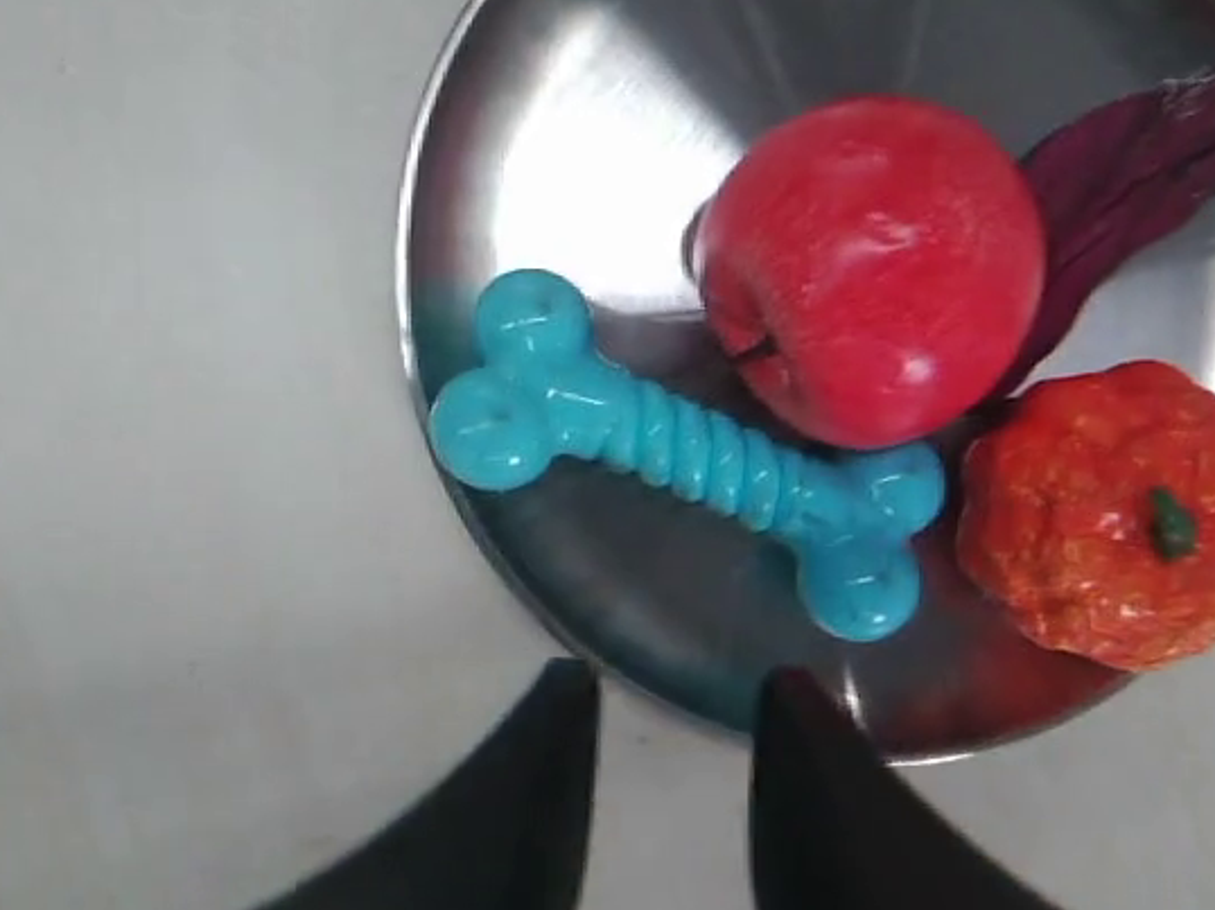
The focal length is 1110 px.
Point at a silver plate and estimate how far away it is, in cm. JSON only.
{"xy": [545, 107], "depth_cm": 30.3}
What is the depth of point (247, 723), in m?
0.297
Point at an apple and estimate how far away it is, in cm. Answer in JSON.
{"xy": [872, 265], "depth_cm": 24.3}
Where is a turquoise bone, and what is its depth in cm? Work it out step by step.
Location: (692, 450)
Endpoints: (476, 364), (914, 558)
Size in pixels = √((914 − 476)² + (558 − 364)²) = 479 px
Actual size ≈ 13.0 cm
Distance from the camera = focal length × actual size / size in pixels = 1110 × 13.0 / 479 = 30.1 cm
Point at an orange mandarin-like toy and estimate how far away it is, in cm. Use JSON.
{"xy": [1121, 513], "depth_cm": 28.5}
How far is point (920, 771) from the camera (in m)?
0.335
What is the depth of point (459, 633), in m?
0.306
